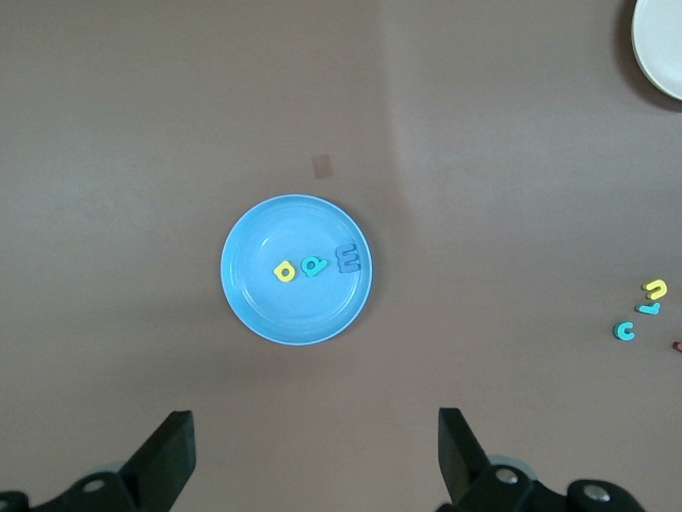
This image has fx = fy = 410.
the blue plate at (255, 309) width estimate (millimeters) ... 198
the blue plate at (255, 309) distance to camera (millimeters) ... 560
